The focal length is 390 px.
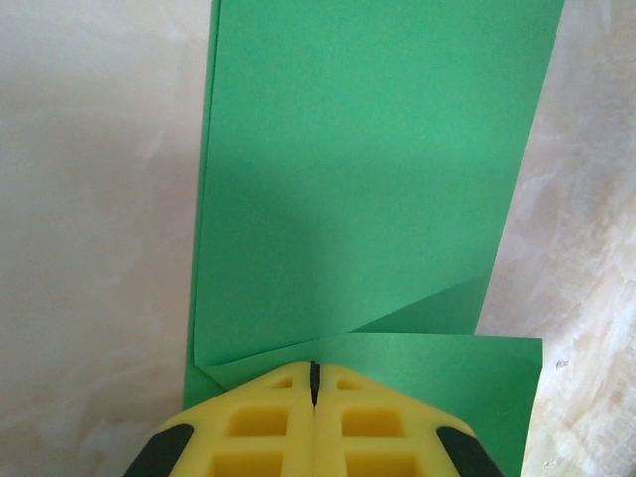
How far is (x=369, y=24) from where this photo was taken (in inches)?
3.08

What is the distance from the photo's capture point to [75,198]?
0.192 ft

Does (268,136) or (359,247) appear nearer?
(268,136)

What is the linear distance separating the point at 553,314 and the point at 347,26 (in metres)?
0.151

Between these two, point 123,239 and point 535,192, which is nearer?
point 123,239

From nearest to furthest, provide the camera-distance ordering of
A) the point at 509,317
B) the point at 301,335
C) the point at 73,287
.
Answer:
1. the point at 73,287
2. the point at 301,335
3. the point at 509,317

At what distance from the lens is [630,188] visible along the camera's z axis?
0.176 metres

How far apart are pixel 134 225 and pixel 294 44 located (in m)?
0.043

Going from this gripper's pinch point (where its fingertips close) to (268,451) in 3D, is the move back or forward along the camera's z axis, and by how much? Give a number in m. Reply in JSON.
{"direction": "back", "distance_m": 0.035}

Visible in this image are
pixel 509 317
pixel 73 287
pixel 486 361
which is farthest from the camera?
pixel 509 317

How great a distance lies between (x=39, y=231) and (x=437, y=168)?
0.086m

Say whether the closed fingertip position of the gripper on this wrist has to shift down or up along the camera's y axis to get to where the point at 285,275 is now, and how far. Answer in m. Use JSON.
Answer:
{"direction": "up", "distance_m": 0.027}

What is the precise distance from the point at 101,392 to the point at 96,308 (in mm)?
16

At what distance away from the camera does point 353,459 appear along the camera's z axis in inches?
2.31

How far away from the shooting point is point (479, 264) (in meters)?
0.123

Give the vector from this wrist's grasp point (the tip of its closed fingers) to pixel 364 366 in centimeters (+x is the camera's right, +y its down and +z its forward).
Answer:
(1.3, -0.1, 1.1)

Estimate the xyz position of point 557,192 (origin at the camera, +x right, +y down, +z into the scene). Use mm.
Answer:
(89, -18, 140)

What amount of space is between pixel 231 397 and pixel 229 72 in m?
0.059

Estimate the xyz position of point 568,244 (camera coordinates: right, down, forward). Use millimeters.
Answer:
(104, 1, 156)

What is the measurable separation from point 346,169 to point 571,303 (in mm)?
148

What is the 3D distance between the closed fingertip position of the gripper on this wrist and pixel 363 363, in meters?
0.016

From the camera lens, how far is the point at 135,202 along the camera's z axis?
63 mm

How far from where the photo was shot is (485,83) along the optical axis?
0.102 meters

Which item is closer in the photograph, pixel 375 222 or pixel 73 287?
pixel 73 287

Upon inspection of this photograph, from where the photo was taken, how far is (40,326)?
60 mm

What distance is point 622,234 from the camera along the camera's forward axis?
0.185 metres

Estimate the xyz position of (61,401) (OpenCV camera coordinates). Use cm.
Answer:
(-4.2, 2.7, 6.5)
